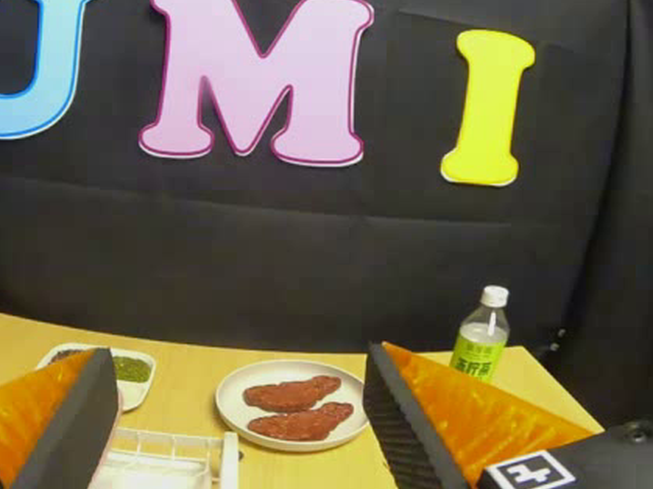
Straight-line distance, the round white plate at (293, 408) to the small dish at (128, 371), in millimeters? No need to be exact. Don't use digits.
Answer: Two hundred twenty-four millimetres
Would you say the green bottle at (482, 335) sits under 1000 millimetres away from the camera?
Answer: Yes
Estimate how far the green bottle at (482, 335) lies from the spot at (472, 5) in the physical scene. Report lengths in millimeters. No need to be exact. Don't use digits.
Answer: Six hundred seventeen millimetres
